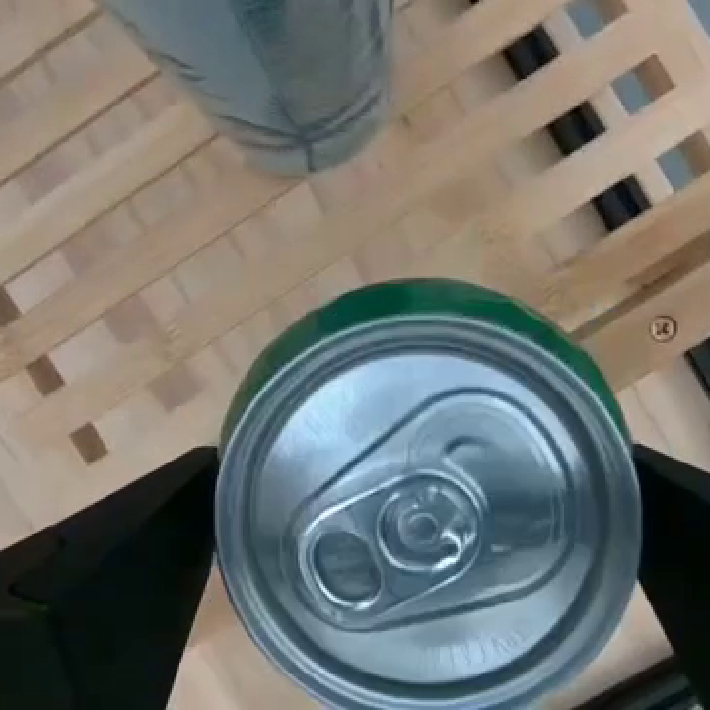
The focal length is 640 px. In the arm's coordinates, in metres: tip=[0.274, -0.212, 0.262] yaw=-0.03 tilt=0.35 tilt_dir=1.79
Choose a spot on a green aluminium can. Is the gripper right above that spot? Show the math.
Green aluminium can: at (428, 496)
Where the gripper would land: (426, 470)
Gap right in the picture: about 0.000 m
Gap up in the picture: about 0.001 m
Picture right, in the arm's axes = (cos(yaw), sin(yaw)) = (cos(-0.03), sin(-0.03)) = (1.000, -0.030)
Picture up, in the arm's axes = (-sin(yaw), cos(yaw)) = (0.030, 1.000)
Move = gap right * picture right + gap up * picture up = 0.000 * (1.000, -0.030) + 0.001 * (0.030, 1.000) = (0.000, 0.001) m
Goal = tip + move = (0.274, -0.212) + (0.000, 0.001) = (0.274, -0.211) m
Length of the move = sqrt(0.000^2 + 0.001^2) = 0.001 m
Lined up (within 0.02 m)? 0.001 < 0.02, so yes
